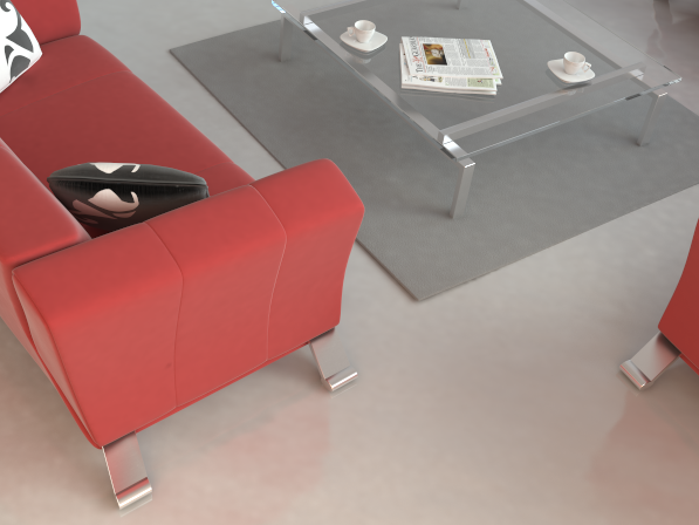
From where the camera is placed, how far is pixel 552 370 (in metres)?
3.20

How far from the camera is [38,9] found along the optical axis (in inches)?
138

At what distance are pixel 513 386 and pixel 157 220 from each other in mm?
1262

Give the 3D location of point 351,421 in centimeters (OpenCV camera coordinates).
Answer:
(1, 46, 297)

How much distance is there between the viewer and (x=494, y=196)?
3807mm

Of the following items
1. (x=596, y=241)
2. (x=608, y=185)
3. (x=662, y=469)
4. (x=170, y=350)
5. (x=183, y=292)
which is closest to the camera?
(x=183, y=292)

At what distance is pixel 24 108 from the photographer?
3.29 metres

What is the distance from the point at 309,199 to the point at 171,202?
0.35m

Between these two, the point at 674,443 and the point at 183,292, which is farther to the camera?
the point at 674,443

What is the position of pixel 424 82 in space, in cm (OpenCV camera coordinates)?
(26, -64, 375)

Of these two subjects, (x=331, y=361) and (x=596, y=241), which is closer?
(x=331, y=361)

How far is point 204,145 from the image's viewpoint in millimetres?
3209

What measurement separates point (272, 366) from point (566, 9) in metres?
2.11

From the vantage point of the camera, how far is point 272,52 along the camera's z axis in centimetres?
438

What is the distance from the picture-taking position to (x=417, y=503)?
2776 mm

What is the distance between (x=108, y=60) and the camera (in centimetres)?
351

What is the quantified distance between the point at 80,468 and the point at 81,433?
12 cm

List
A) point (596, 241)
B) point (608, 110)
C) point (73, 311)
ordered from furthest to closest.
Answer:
1. point (608, 110)
2. point (596, 241)
3. point (73, 311)

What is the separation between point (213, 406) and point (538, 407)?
0.96 meters

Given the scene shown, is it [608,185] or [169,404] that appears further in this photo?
[608,185]

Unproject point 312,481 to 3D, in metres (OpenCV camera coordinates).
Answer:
(-0.10, 0.59, 2.79)

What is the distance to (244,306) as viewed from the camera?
268 centimetres

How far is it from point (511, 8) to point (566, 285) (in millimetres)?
1336
